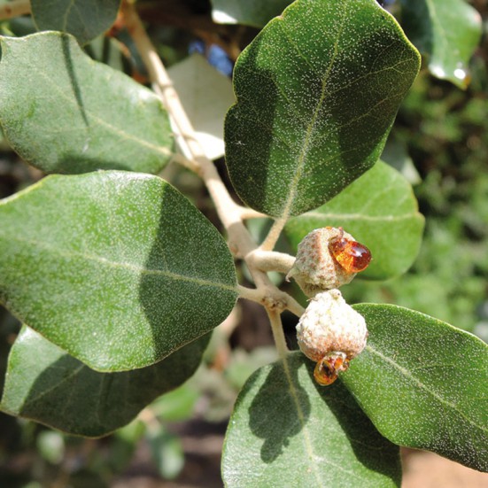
The overall length of the cluster of acorns works out to 26 millimetres.
The real-world distance between the scaly acorn cup seen at x=330, y=335 and the cluster of acorns seen at x=327, y=303 is approximately 6 millimetres.
The width of the cluster of acorns is 13 millimetres.
